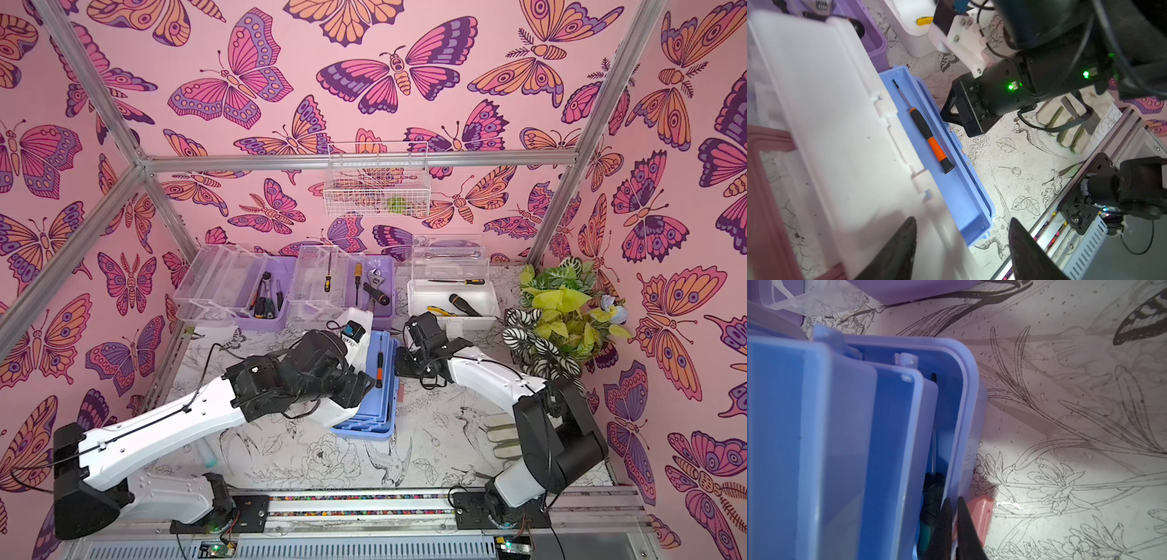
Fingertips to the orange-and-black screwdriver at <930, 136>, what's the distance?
0.171 m

